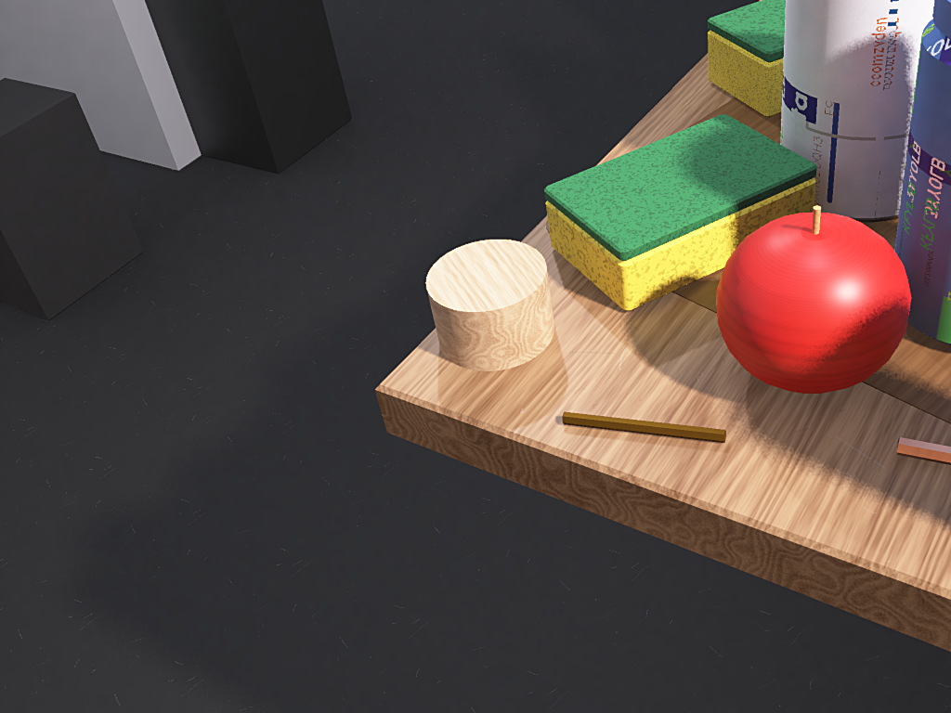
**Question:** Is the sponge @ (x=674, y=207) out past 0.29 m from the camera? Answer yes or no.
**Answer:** yes

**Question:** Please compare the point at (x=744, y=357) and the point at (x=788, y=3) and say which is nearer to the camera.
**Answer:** the point at (x=744, y=357)

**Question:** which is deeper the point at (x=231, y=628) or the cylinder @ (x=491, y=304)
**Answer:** the point at (x=231, y=628)

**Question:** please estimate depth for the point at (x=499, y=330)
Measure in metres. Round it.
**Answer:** 0.42 m

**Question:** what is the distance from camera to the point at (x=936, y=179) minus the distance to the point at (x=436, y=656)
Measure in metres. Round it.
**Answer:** -0.73 m

